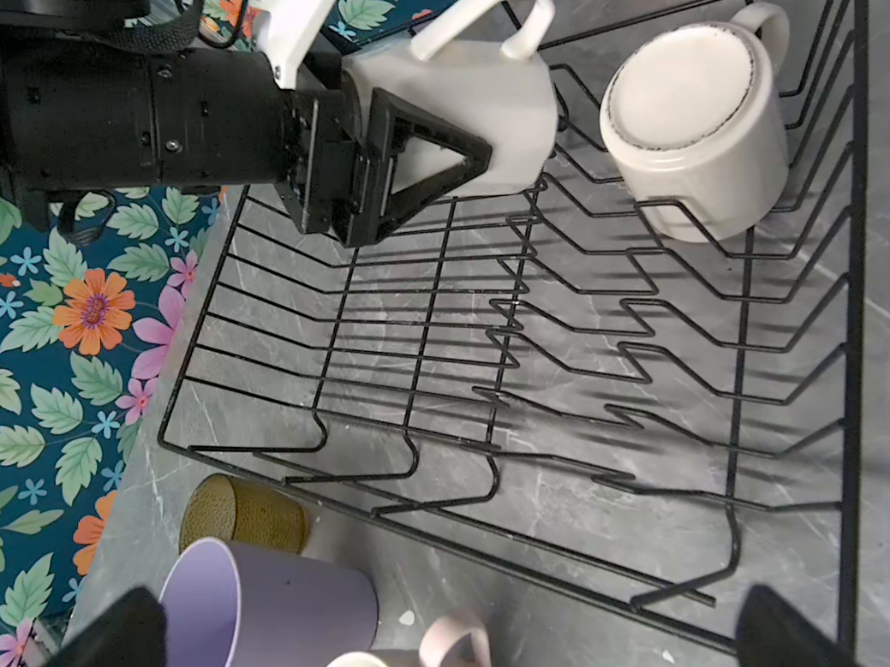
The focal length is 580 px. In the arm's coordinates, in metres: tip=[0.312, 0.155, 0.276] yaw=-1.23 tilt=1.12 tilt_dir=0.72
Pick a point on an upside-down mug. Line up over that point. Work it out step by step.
Upside-down mug: at (695, 118)
Spot straight below the gripper: (771, 645)
Offset right in the picture ~ 0.042 m (measured in the arm's xy plane; from this camera angle, the point appears left of the landing spot)
Offset up in the picture ~ 0.203 m
Picture right, in the arm's axes = (cos(yaw), sin(yaw)) = (cos(-1.23), sin(-1.23)) = (0.334, -0.942)
Picture up, in the arm's axes = (-sin(yaw), cos(yaw)) = (0.942, 0.334)
Move = offset right * picture right + offset up * picture up = 0.042 * (0.334, -0.942) + 0.203 * (0.942, 0.334) = (0.205, 0.028) m
Goal = tip + move = (0.312, 0.155) + (0.205, 0.028) = (0.517, 0.183) m
Distance to move = sqrt(0.205**2 + 0.028**2) = 0.207 m
Lined up already (within 0.02 m)? 0.207 >= 0.02, so no
